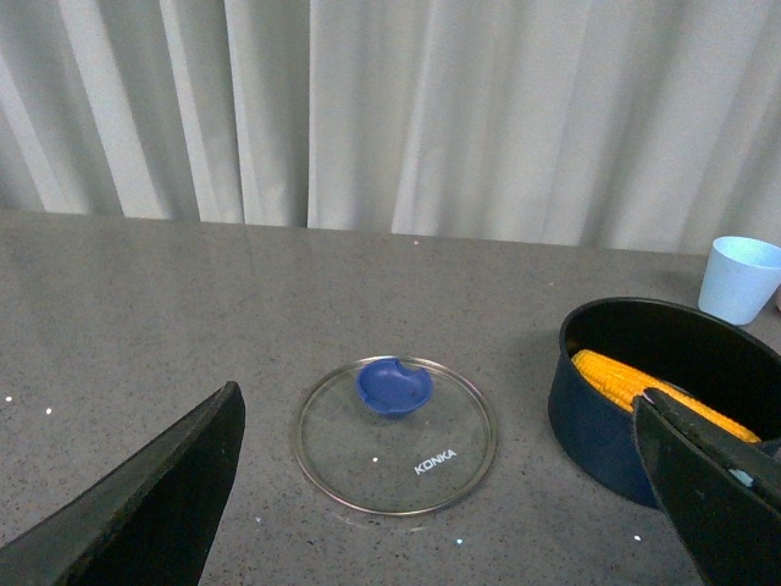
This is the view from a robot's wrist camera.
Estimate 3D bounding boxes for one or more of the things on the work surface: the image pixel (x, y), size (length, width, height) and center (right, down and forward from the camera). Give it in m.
1. glass pot lid: [383, 435]; [0.167, 0.156, 0.052]; [0.005, 0.092, 0.397] m

